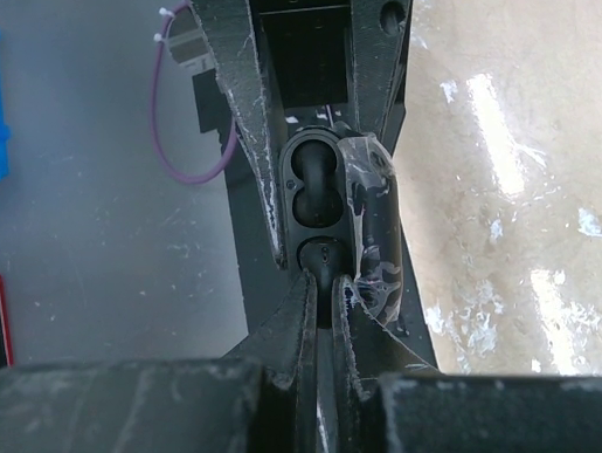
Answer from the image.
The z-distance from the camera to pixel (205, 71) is 47.0 cm.
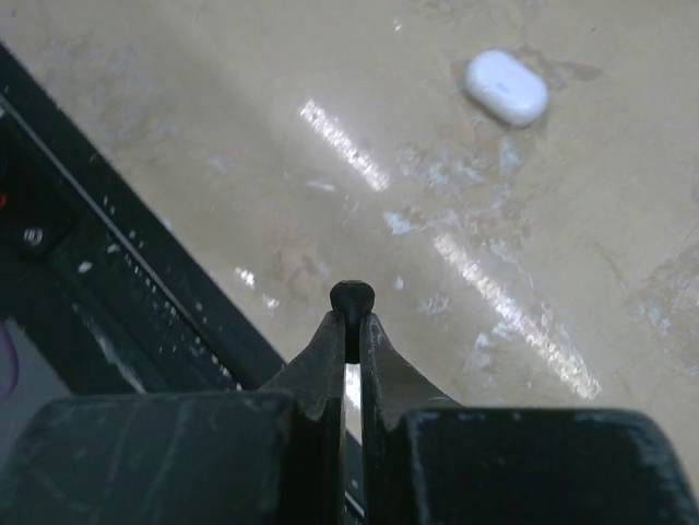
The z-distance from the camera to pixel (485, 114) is 34.0 cm.
